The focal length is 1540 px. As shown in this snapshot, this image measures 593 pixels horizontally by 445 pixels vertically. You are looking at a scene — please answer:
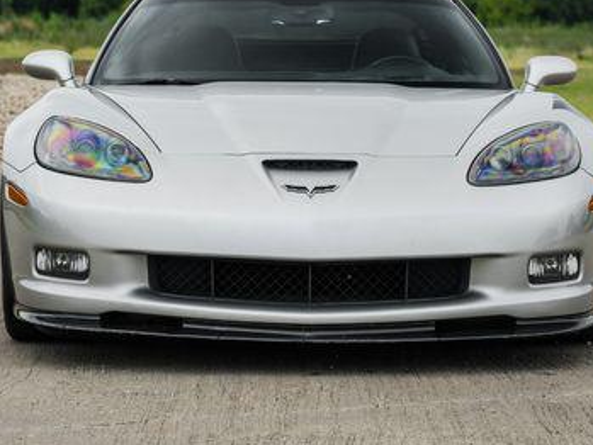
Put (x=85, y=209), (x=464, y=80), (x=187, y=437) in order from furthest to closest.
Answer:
(x=464, y=80) → (x=85, y=209) → (x=187, y=437)

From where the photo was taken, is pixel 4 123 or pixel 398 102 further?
pixel 4 123

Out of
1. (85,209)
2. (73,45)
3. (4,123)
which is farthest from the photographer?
(73,45)

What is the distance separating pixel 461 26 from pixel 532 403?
8.03ft

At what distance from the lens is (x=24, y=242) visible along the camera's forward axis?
202 inches

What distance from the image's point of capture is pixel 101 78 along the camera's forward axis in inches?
243

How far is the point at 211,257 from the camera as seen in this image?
4.83 m

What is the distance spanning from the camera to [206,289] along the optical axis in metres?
4.93

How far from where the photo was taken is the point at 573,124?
5.43 m

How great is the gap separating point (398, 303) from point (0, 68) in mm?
28275

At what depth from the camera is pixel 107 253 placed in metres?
4.93

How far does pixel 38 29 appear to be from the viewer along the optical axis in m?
59.9

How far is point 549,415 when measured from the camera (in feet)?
14.7

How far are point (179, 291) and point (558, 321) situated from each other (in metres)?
1.27

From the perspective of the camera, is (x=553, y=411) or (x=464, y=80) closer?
(x=553, y=411)

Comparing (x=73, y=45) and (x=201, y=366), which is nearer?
(x=201, y=366)

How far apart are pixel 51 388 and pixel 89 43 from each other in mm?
45947

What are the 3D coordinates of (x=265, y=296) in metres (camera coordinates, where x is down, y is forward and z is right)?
(0.24, 4.93, -0.10)

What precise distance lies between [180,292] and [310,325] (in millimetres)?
434

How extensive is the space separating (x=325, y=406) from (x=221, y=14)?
252 centimetres

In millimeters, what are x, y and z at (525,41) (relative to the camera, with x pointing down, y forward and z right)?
(-8182, 69474, 10374)

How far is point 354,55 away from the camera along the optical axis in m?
6.51

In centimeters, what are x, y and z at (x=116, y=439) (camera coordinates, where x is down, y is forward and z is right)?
(58, 416, -48)
